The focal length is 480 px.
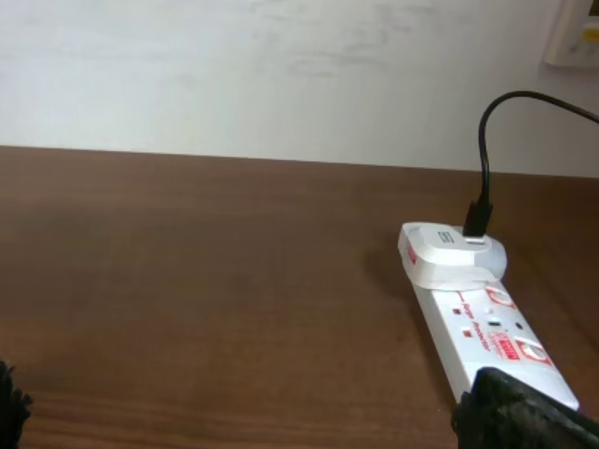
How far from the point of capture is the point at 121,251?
41.4 centimetres

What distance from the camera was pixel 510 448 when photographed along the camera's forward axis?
8.5 centimetres

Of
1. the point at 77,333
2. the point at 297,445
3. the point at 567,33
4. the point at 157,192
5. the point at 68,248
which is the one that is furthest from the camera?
the point at 567,33

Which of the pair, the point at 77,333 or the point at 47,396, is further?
the point at 77,333

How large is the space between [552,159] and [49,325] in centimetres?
62.4

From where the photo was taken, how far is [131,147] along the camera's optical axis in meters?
0.605

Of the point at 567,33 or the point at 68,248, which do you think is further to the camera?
the point at 567,33

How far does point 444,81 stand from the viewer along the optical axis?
591 mm

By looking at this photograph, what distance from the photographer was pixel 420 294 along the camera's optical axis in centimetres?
38.5

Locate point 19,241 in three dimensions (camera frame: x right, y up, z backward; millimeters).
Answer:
(-256, -16, -410)

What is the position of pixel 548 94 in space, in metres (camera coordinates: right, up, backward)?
(0.297, 0.157, -0.606)

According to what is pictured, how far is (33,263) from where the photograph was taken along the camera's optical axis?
1.262ft

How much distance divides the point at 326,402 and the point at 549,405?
0.240 meters

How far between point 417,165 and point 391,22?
0.186 m

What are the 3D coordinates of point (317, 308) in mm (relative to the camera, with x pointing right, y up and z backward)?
(13, -66, -378)

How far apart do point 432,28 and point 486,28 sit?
6.1 cm

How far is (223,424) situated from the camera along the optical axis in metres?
0.278

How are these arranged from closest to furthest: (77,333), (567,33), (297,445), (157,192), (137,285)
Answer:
(297,445) → (77,333) → (137,285) → (157,192) → (567,33)

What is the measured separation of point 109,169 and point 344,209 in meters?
0.284

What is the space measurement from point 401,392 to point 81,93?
1.634ft

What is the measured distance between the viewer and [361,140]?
0.623 metres

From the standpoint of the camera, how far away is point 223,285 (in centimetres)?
38.9

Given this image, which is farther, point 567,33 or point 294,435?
point 567,33
